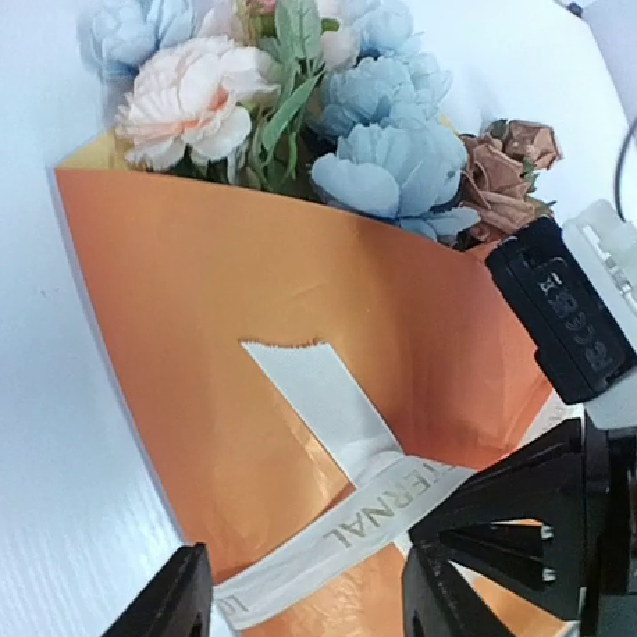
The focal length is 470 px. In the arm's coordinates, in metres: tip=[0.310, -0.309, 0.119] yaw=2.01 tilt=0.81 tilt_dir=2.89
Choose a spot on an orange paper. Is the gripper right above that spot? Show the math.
Orange paper: pixel (196, 267)
Spot straight below the gripper: (184, 491)
Error right in the image ≈ -0.005 m, ignoring height (the point only appears right of the landing spot because of the viewpoint)
Error up in the image ≈ 0.080 m
Image right, in the arm's axes = (cos(yaw), sin(yaw)) = (cos(2.01), sin(2.01)) = (-0.425, 0.905)
Image up, in the arm's axes = (-sin(yaw), cos(yaw)) = (-0.905, -0.425)
Move = error right × image right + error up × image up = -0.005 × (-0.425, 0.905) + 0.080 × (-0.905, -0.425) = (-0.070, -0.039) m
New position = tip + move = (0.310, -0.309) + (-0.070, -0.039) = (0.240, -0.348) m
Distance to move = √((-0.070)² + (-0.039)²) = 0.080 m
Lined up (within 0.02 m)? 0.080 ≥ 0.02, so no
